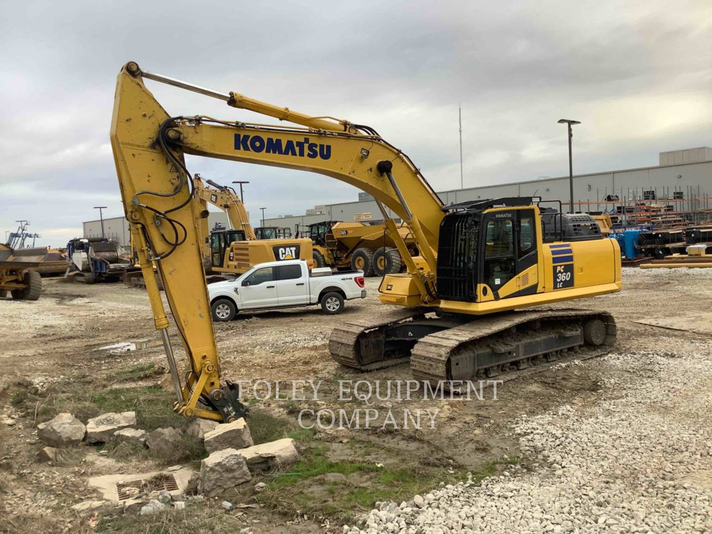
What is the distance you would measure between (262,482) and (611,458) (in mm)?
3436

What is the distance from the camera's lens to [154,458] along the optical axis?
6.21m

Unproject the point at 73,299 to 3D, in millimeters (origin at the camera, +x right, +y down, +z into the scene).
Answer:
(-11771, 1349, 23781)

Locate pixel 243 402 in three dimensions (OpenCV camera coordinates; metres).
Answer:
(-1.60, 1.92, 8.11)

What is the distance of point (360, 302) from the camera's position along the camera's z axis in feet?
62.3

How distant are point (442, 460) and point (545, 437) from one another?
1.26 m

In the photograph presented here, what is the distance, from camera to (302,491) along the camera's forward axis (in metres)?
5.26

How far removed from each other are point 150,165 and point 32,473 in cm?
339

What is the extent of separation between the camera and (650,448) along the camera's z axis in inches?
232

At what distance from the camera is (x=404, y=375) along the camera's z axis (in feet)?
30.4

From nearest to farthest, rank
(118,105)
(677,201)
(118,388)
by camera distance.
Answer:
(118,105) < (118,388) < (677,201)

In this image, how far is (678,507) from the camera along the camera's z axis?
15.3ft

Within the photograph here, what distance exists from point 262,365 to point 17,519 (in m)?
5.77

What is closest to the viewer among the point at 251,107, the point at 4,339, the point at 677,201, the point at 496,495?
the point at 496,495

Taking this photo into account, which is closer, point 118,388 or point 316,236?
point 118,388

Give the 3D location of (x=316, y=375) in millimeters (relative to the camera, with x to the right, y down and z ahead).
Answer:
(-668, 1822, 9586)

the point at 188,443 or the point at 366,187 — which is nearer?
the point at 188,443

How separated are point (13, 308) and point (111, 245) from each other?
14696mm

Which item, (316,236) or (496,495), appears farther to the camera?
(316,236)

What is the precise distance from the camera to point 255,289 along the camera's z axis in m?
16.2

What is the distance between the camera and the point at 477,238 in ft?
27.9

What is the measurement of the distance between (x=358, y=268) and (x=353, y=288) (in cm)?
1048

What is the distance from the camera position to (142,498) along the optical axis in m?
5.10
